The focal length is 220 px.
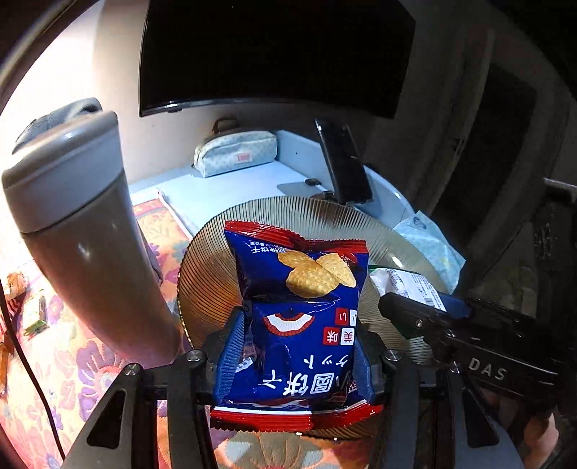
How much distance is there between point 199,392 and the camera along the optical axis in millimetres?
61

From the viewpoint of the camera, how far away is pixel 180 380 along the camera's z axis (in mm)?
61

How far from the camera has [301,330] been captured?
94 mm

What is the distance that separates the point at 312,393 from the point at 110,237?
117 millimetres

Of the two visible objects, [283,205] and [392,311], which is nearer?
[392,311]

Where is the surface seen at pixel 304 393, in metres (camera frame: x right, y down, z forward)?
(0.006, 0.062, 0.086)

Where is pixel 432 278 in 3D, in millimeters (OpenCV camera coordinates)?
(170, 29, 225)

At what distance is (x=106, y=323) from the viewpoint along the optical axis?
0.296 feet

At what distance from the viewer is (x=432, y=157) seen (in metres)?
1.42

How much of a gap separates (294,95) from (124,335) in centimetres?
50.4

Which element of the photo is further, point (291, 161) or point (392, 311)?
point (291, 161)

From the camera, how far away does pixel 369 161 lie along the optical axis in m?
1.01

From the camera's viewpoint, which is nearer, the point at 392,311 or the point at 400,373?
the point at 400,373

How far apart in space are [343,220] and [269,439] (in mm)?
267

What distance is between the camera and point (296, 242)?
0.401ft

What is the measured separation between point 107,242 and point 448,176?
1.65m

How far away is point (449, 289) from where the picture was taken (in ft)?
0.79

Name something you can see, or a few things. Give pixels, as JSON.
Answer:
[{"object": "ribbed amber glass plate", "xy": [205, 260]}, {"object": "floral cloth", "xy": [90, 360]}]
